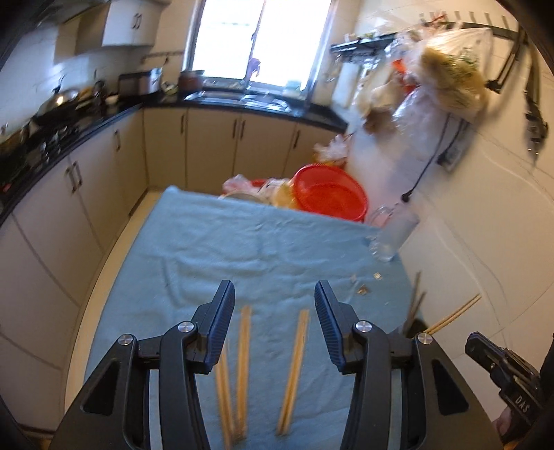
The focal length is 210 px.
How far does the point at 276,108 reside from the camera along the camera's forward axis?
4.211 feet

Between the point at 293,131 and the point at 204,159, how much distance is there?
26.15 inches

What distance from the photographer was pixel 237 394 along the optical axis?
9.70 inches

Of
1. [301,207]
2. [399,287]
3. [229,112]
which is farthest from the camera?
[229,112]

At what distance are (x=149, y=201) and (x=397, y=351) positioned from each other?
1827 millimetres

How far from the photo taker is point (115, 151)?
0.94 m

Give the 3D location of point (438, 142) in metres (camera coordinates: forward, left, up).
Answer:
(0.502, -0.541, 0.293)

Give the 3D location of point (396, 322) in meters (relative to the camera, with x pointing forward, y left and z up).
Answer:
(0.397, -0.277, -0.210)

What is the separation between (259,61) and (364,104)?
0.89 metres

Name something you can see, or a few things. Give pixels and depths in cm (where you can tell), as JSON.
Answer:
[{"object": "red basin", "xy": [329, 192], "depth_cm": 98.5}, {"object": "counter", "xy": [103, 121]}, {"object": "clear glass", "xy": [391, 232]}, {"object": "blue cloth", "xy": [262, 242], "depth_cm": 48.6}]

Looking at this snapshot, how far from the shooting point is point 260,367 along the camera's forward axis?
0.946 ft

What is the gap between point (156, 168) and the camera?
4.721 ft

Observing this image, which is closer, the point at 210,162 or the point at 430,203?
the point at 430,203

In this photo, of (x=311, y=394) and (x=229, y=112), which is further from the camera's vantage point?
(x=229, y=112)

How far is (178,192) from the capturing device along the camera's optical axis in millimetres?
544

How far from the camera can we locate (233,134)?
1.31 metres

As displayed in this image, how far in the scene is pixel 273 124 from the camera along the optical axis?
1.27m

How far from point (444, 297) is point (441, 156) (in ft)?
1.43
